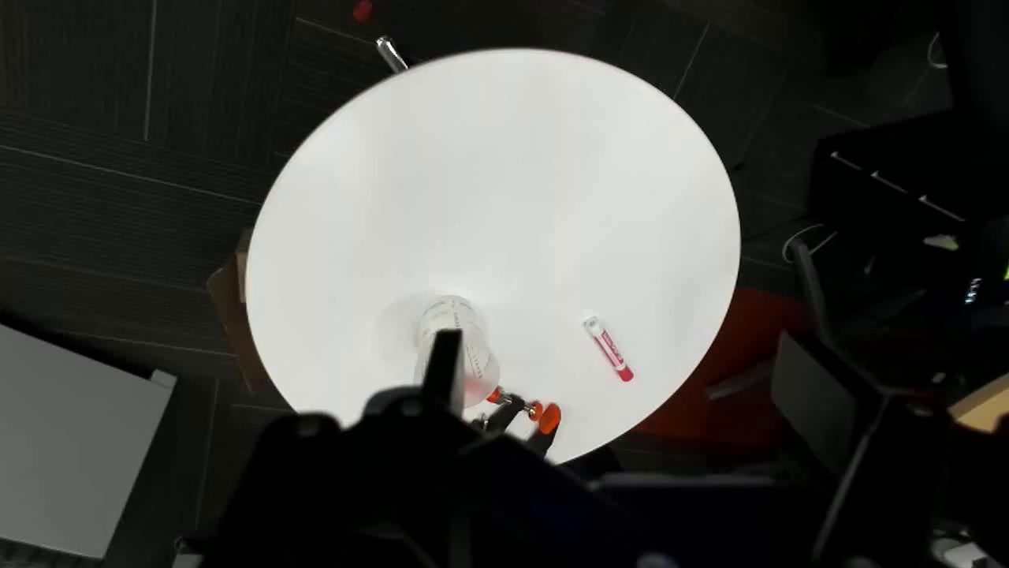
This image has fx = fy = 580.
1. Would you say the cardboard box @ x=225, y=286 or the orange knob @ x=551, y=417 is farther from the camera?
The cardboard box
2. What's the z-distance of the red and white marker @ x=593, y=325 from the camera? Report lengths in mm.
About 748 mm
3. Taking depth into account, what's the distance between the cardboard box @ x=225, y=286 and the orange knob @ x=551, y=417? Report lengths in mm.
About 746 mm
